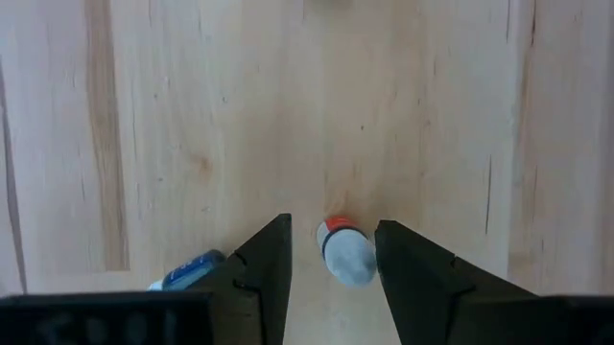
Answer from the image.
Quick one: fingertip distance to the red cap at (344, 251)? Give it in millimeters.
8 mm
